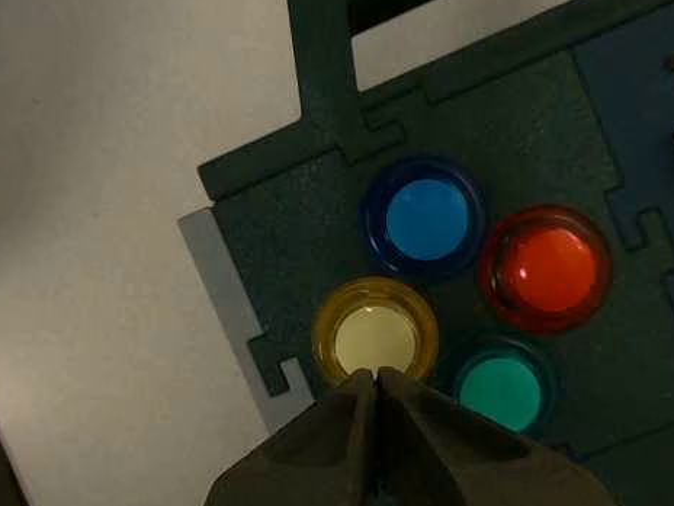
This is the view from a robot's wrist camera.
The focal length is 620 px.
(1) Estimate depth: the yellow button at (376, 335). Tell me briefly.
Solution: The yellow button at (376, 335) appears at a camera distance of 154 millimetres.
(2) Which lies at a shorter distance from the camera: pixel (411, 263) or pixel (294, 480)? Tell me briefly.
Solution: Pixel (411, 263) and pixel (294, 480) differ in depth, and the closer of them is pixel (294, 480).
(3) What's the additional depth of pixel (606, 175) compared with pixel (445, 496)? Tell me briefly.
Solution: Depth-wise, pixel (606, 175) exceeds pixel (445, 496) by 72 millimetres.
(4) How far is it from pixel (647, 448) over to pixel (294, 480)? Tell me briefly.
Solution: The actual distance between pixel (647, 448) and pixel (294, 480) is close to 116 millimetres.
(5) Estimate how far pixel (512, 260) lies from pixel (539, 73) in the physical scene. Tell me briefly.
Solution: The real-world distance between pixel (539, 73) and pixel (512, 260) is approximately 48 millimetres.
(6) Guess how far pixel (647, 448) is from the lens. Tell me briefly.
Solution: Pixel (647, 448) has a depth from the camera of 156 millimetres.
